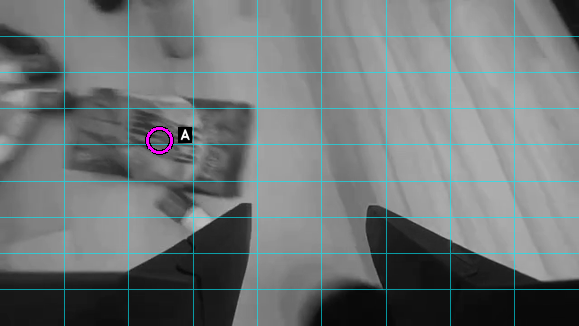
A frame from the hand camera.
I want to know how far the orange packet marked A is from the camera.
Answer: 224 mm
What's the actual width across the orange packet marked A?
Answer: 71 mm
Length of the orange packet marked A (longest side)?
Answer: 122 mm
